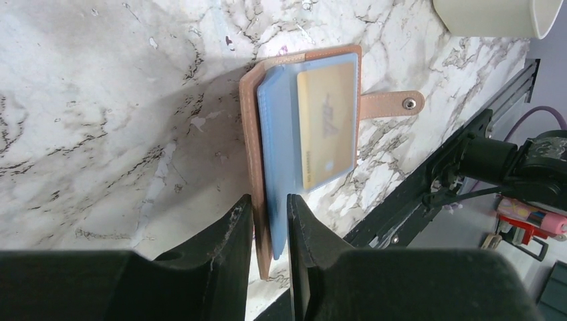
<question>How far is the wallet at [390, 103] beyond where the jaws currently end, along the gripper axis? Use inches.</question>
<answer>Around 4.5 inches</answer>
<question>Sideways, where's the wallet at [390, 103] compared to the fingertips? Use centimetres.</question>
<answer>Right by 9.7 centimetres</answer>
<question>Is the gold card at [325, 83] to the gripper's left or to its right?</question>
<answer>Right</answer>
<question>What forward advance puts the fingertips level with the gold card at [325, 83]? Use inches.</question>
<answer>Around 3.3 inches</answer>
